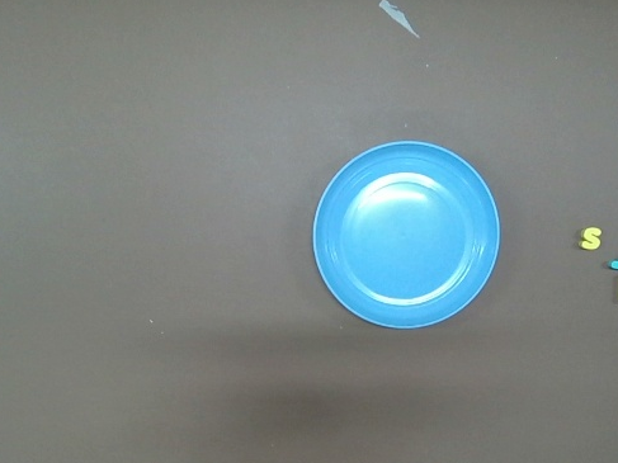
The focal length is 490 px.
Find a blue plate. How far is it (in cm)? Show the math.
Pixel: (407, 220)
Edges: (314, 235), (499, 235)
Size in the image = 499 − 314 = 185 px
Actual size ≈ 19.6 cm
Depth = focal length × actual size ÷ size in the image = 490 × 19.6 ÷ 185 = 51.9 cm
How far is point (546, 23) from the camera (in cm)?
51.1
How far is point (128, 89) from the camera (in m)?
0.527
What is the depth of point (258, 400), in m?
0.571
